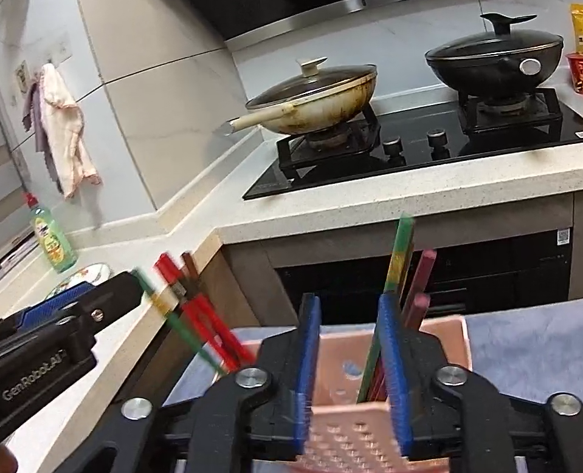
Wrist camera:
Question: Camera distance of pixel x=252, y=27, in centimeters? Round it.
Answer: About 100 cm.

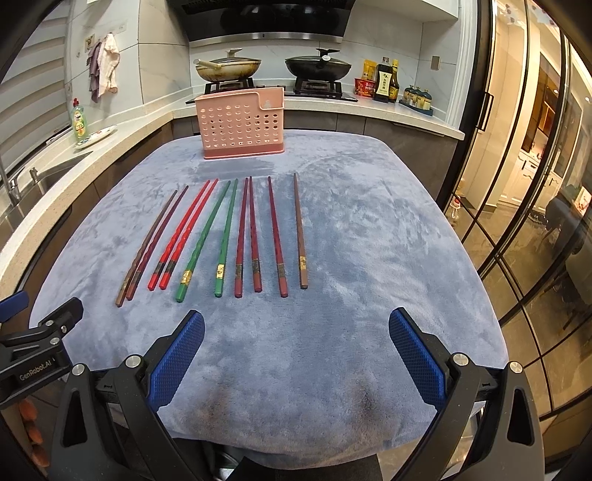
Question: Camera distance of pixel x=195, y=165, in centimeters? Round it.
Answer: About 44 cm.

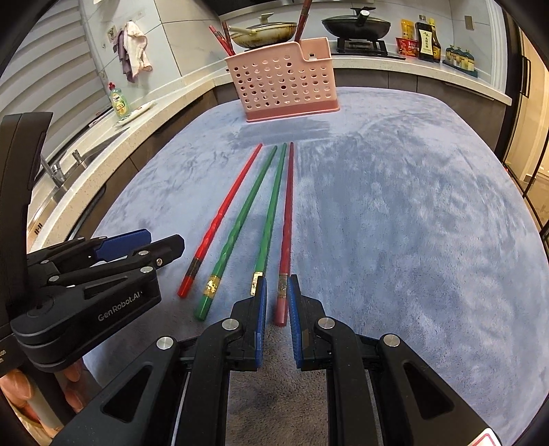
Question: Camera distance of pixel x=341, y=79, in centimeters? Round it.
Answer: About 60 cm.

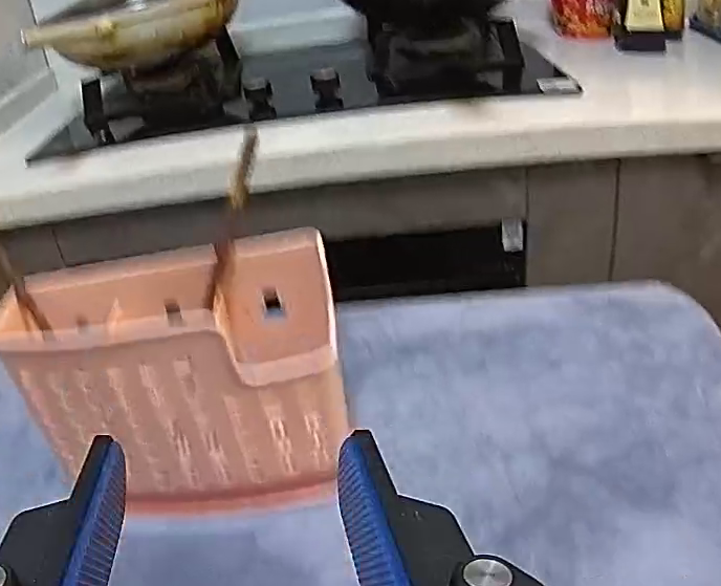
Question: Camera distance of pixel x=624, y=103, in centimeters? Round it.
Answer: About 75 cm.

